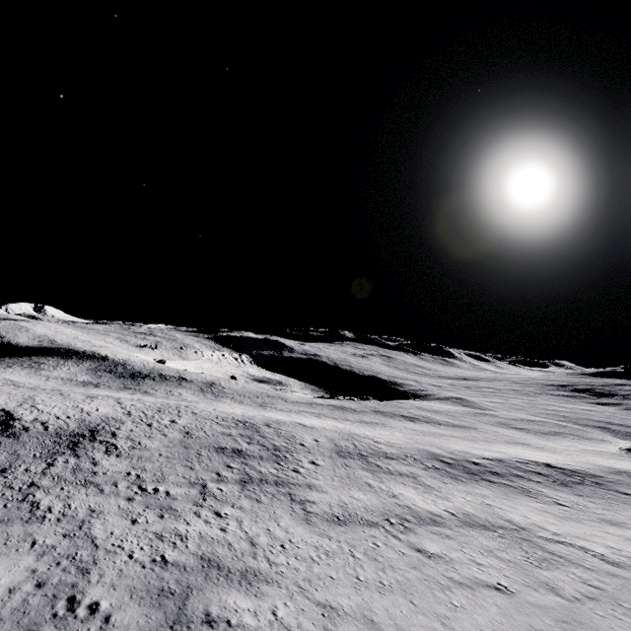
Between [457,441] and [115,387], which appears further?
[115,387]

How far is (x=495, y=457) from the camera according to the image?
133ft

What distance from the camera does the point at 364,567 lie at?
16.3m

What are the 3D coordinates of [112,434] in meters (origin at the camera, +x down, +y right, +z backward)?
(12.61, -21.51, -33.50)

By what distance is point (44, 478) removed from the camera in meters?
23.3

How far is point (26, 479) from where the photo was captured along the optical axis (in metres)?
22.9

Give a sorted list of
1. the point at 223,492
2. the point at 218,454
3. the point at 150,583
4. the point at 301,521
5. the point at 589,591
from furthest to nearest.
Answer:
the point at 218,454
the point at 223,492
the point at 301,521
the point at 589,591
the point at 150,583

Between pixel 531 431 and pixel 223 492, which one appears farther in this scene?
pixel 531 431

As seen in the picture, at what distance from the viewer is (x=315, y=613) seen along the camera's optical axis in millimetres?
12781

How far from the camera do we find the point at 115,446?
3078cm

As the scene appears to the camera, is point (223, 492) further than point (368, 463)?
No

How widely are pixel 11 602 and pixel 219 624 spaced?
27.8 feet

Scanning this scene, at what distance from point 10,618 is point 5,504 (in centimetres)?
1115

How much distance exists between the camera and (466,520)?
23.2m

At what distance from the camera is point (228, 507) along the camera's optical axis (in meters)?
21.9

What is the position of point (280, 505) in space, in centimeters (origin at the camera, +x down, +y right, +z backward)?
(1376, -254, -2288)

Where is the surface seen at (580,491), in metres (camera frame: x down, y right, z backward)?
(17.55, 26.40, -31.47)

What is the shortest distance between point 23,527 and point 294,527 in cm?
1522

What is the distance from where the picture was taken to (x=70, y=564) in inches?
593

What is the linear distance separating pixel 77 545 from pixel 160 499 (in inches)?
230

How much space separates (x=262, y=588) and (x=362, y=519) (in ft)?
31.9

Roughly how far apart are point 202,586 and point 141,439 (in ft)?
76.7

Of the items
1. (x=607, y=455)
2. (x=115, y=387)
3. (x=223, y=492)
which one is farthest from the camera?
(x=115, y=387)
